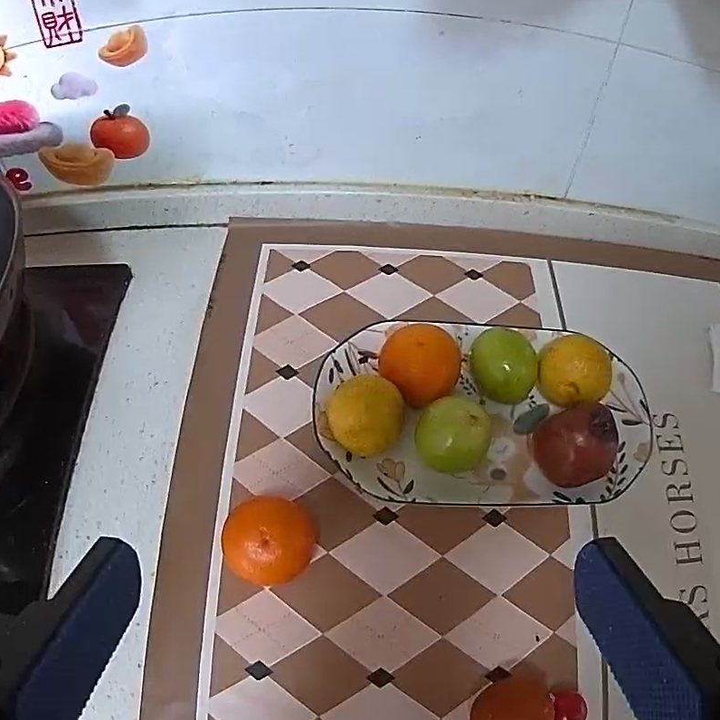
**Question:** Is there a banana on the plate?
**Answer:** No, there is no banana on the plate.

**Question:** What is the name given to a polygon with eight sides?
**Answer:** An octagon

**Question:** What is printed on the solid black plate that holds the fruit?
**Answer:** The plate is pale, with a leafy pattern.

**Question:** Tell me the distance from the viewpoint to the object at [510, 714]. Give it in mm.
**Answer:** 289 mm.

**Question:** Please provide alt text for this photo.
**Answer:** A patterned plate of assorted round fruit rests on a diamond-patterned mat between two dark blue gripper fingers.

**Question:** Set the gripper width for the loose orange at [268, 539]: how wide is it in mm?
**Answer:** The loose orange at [268, 539]: about 64 mm.

